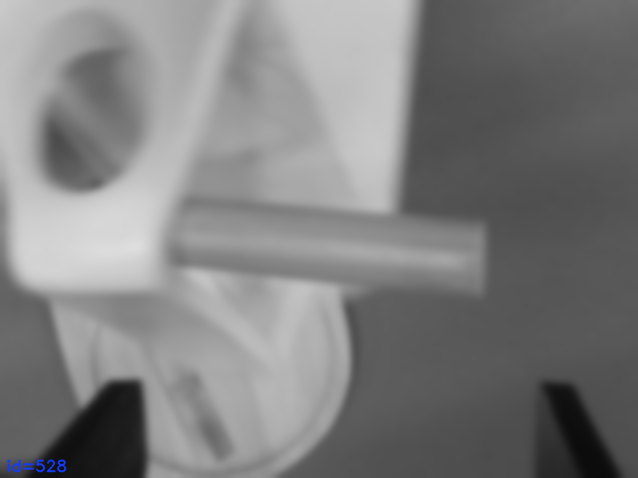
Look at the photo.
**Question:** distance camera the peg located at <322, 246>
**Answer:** Estimated at 9.4cm.

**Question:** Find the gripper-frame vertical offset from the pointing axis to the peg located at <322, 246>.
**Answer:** I'd say 5.7cm up.

